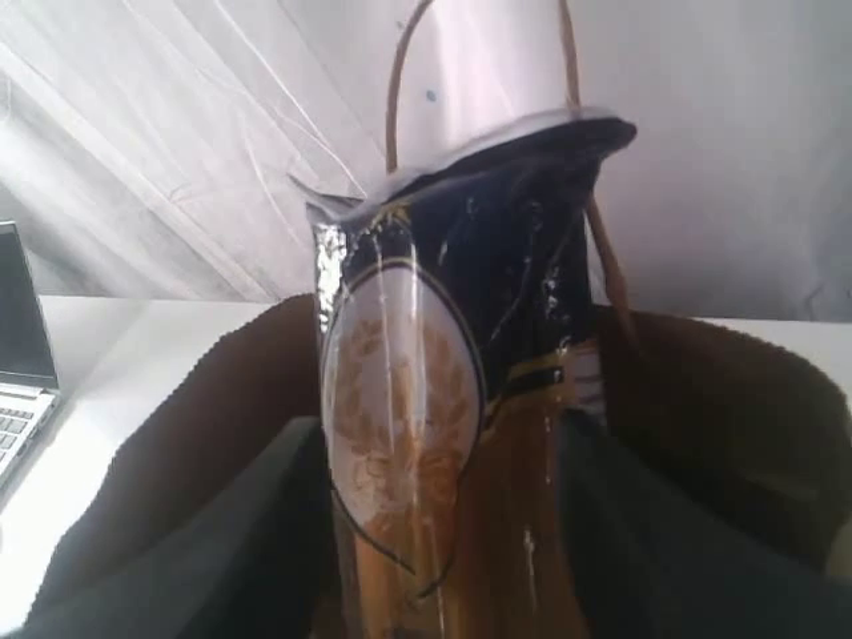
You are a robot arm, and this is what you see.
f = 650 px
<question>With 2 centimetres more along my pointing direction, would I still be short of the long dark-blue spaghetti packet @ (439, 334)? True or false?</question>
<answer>true</answer>
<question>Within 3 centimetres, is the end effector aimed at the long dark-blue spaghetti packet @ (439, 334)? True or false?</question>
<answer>true</answer>
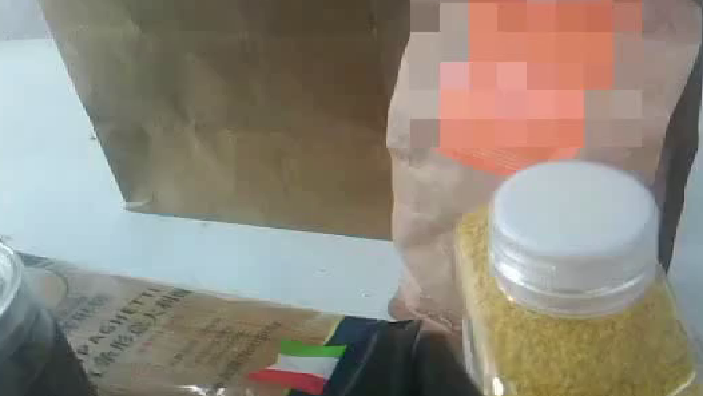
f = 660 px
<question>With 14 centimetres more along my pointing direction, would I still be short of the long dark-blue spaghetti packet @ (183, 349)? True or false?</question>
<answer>true</answer>
